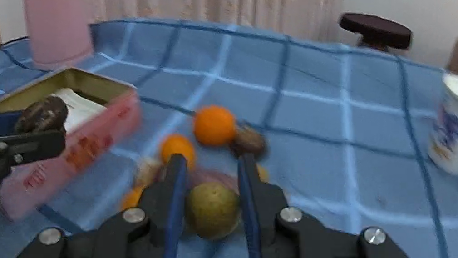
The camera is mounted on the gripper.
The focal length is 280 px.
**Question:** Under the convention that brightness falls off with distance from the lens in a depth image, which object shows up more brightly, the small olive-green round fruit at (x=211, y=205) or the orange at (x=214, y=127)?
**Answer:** The small olive-green round fruit.

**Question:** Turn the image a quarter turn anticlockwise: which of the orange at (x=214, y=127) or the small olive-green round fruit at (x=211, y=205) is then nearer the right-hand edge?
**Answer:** The small olive-green round fruit.

